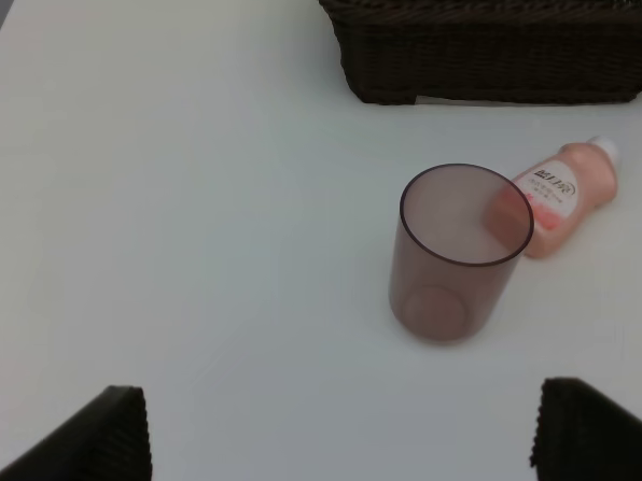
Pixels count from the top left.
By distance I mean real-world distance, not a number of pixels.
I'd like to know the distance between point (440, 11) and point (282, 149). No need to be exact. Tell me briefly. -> Best guess: 147 mm.
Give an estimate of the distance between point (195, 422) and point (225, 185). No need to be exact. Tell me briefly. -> ~177 mm
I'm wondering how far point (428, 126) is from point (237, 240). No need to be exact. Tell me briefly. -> I'd say 181 mm.
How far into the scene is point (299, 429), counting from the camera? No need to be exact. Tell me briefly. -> About 358 mm.
